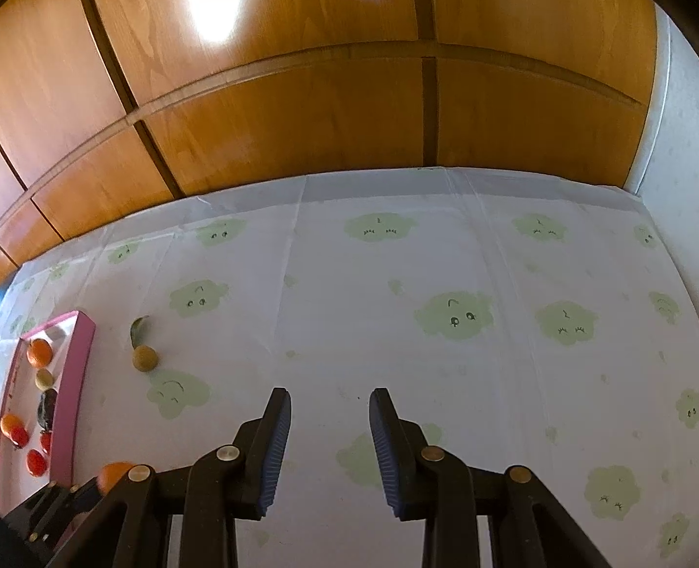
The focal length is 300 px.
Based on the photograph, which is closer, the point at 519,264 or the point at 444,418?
the point at 444,418

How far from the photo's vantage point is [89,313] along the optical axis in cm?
27.8

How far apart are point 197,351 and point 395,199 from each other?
0.844 ft

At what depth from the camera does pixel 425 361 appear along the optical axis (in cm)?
20.8

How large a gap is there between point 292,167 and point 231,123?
0.356 ft

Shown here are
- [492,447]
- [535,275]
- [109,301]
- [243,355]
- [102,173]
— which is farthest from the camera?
[102,173]

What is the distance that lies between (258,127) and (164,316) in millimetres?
263

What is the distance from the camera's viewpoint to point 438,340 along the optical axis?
217 mm

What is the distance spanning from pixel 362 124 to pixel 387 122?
0.103 feet

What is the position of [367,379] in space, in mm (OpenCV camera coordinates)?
(13, 67, 204)

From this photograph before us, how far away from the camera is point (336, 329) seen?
23.2cm

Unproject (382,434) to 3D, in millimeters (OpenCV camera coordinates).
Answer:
(11, 48, 88)

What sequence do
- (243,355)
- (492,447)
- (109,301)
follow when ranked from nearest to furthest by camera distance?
(492,447) < (243,355) < (109,301)

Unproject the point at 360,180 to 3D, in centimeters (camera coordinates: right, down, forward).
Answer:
(1.5, -12.8, 35.5)

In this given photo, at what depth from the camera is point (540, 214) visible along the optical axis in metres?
0.297

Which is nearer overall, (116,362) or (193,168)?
(116,362)

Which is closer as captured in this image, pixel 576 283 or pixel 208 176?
pixel 576 283

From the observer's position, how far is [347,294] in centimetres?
25.2

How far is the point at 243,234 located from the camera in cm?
31.7

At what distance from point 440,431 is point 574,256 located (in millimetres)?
239

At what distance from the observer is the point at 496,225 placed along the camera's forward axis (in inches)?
11.37

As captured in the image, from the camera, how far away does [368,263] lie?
0.888 ft

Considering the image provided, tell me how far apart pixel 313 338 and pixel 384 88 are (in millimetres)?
299
